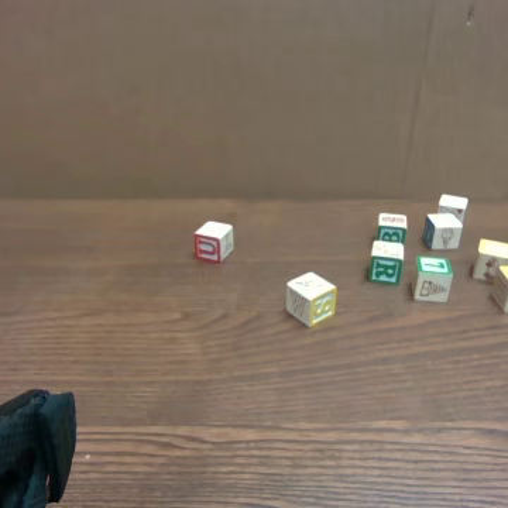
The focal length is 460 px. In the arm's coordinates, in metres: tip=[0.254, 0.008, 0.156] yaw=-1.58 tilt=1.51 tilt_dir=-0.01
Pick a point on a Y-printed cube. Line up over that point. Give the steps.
Y-printed cube: pixel (312, 294)
Where the gripper would land: below the image
Error right in the image: about 0.026 m
Error up in the image: about 0.246 m
Image right, in the arm's axes = (cos(yaw), sin(yaw)) = (cos(-1.58), sin(-1.58)) = (-0.009, -1.000)
Image up, in the arm's axes = (-sin(yaw), cos(yaw)) = (1.000, -0.009)
Move = error right * image right + error up * image up = 0.026 * (-0.009, -1.000) + 0.246 * (1.000, -0.009) = (0.246, -0.028) m
Goal = tip + move = (0.254, 0.008) + (0.246, -0.028) = (0.500, -0.020) m
Distance to move = sqrt(0.246^2 + (-0.028)^2) = 0.248 m
Lined up to begin with (within 0.02 m)? 0.248 >= 0.02, so no
